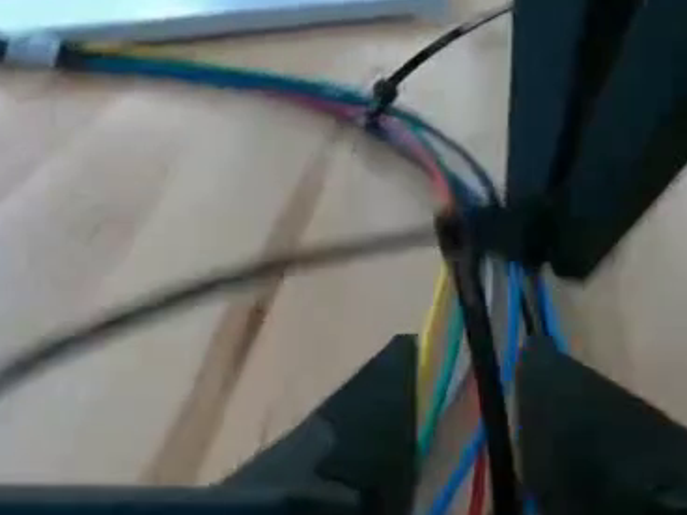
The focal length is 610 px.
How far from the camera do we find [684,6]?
0.07 metres

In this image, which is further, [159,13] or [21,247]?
[159,13]

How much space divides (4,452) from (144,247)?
0.06 metres

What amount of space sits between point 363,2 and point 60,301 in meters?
0.22

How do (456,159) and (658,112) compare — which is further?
(456,159)

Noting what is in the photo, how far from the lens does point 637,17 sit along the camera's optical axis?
0.07 m

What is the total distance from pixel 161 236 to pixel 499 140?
127mm

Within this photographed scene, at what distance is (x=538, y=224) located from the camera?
0.08 meters

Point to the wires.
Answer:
(448, 366)

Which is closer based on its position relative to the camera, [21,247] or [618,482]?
[618,482]

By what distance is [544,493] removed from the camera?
0.09m

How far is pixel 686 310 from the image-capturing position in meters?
0.16

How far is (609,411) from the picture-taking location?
0.233ft

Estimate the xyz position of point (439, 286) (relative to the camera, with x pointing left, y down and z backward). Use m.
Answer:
(-0.026, 0.008, -0.162)

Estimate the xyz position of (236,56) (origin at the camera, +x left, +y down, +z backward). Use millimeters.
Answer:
(46, -89, -273)

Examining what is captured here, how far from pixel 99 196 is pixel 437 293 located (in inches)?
4.17

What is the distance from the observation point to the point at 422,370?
0.14 m

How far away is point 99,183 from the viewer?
19.5 centimetres
